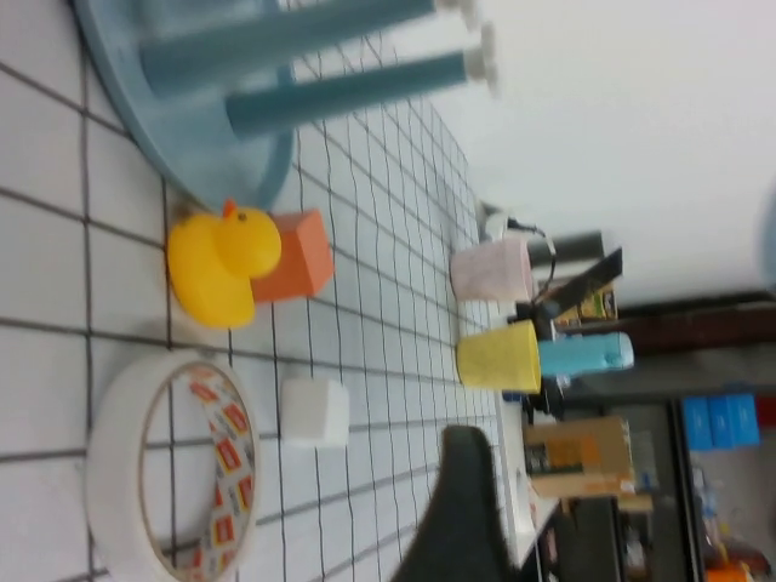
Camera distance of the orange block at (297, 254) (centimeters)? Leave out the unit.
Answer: 36.4
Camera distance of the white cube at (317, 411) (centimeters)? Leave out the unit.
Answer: 39.3
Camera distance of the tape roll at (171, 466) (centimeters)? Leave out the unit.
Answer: 29.9
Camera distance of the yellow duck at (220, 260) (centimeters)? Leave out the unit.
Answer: 31.4
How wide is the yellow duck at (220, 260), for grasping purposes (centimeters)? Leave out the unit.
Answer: 4.2
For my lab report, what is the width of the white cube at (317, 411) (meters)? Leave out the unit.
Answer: 0.040
